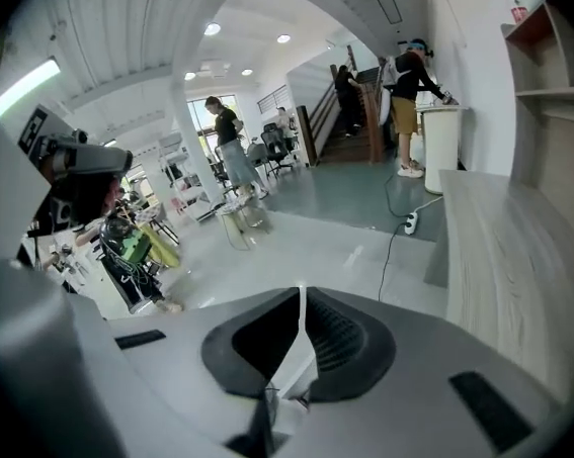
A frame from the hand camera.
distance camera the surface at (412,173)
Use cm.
Estimated at 139.7 cm.
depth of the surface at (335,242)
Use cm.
Estimated at 130.7 cm.
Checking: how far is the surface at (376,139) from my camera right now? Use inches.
Depth: 80.0 in.
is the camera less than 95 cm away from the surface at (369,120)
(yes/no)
no
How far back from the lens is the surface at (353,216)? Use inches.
It's about 46.7 in away.
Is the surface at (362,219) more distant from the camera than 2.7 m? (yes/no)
no
